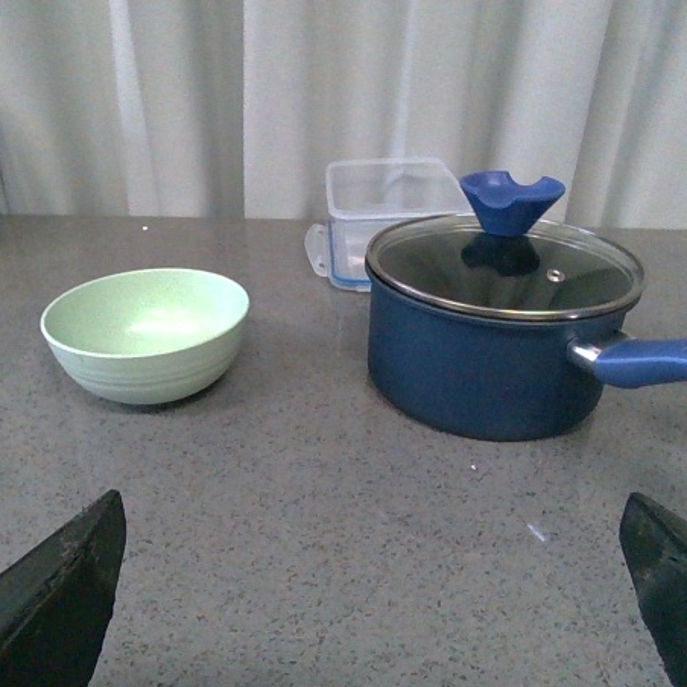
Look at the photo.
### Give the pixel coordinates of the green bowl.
[143, 333]

